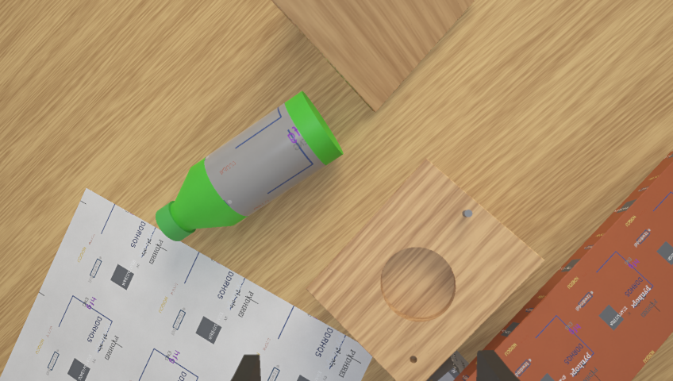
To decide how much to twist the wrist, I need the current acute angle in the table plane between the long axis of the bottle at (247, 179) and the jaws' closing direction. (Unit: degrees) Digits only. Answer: 30
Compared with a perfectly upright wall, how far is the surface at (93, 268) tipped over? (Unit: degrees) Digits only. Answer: 90
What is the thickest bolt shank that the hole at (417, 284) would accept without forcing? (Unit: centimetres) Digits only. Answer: 4.4
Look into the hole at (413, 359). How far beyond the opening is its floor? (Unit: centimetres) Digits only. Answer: 0.6
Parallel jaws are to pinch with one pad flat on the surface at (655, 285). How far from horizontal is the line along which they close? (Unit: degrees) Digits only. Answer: 75
